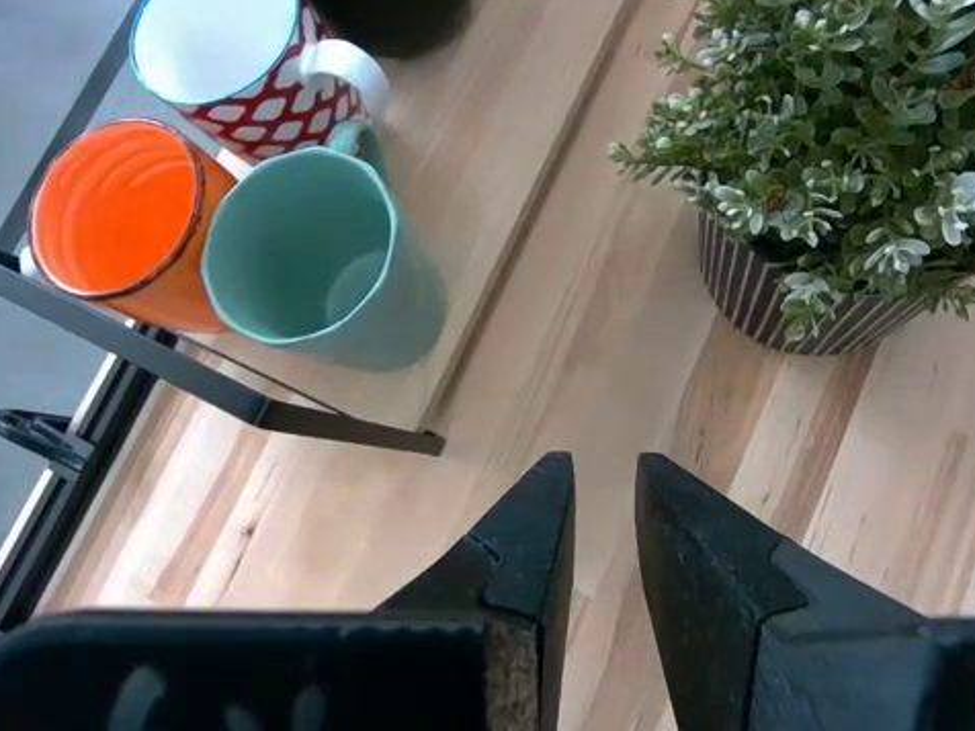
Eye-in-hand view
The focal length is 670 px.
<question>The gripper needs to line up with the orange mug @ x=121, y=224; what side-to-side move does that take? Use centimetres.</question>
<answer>21.3 cm left</answer>
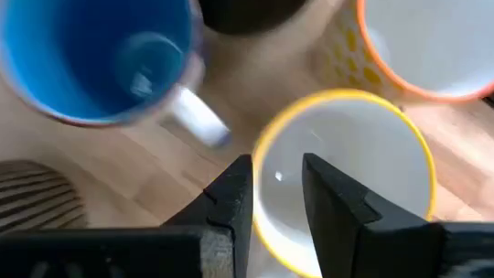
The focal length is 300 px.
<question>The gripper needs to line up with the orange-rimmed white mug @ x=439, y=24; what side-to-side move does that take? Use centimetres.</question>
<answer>9.1 cm right</answer>
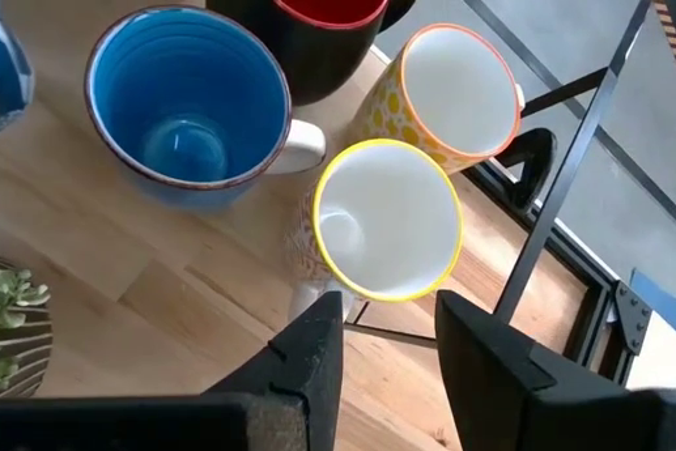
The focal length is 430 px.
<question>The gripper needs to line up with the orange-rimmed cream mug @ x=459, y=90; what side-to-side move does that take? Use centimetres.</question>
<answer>5.8 cm right</answer>
